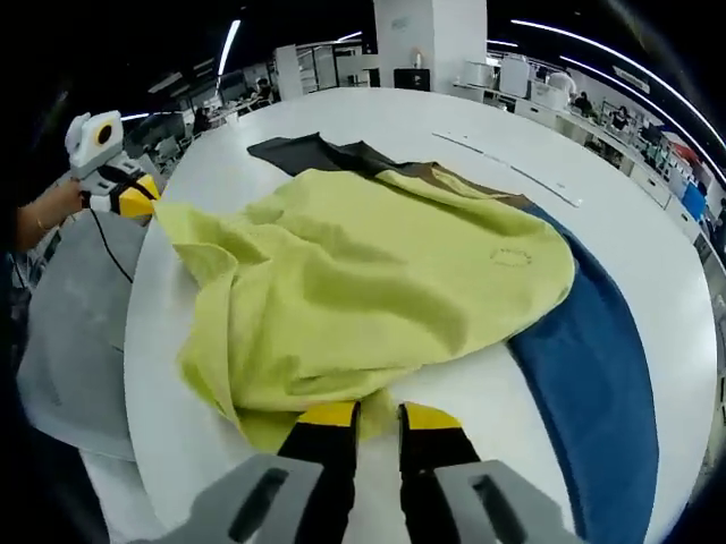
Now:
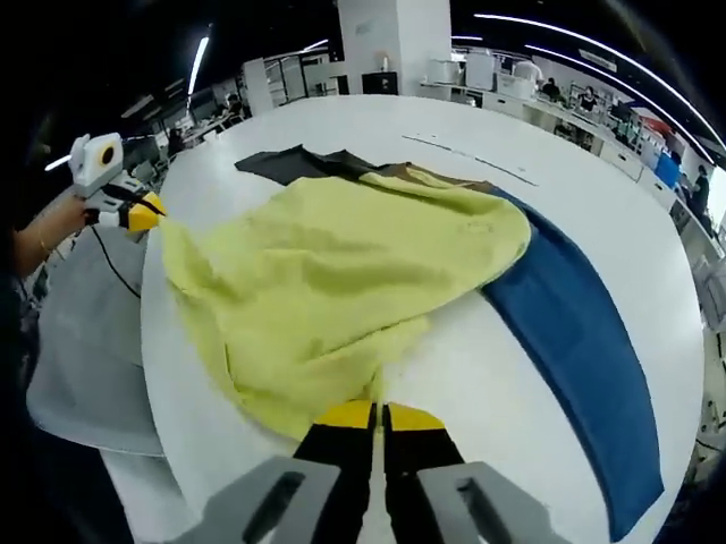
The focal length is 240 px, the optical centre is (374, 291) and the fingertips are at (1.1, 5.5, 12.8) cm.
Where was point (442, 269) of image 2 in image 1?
[467, 302]
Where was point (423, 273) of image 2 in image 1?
[443, 303]
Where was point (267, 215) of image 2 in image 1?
[269, 206]
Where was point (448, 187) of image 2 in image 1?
[479, 197]
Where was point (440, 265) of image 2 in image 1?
[464, 297]
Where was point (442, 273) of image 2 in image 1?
[466, 308]
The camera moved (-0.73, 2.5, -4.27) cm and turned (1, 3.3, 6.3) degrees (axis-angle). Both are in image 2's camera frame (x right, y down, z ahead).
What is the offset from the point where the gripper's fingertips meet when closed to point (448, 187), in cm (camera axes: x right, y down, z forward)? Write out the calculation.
Same point in image 1: (479, 197)
Lens distortion: too large to triangulate
Depth ≈ 26.8 cm
Right of the camera ≈ 9.2 cm
Down from the camera ≈ -12.9 cm
Offset = (right, down, depth) - fingertips = (9.2, -12.9, 26.8) - (1.1, 5.5, 12.8) = (8.1, -18.4, 14.0) cm
Between the fingers? no
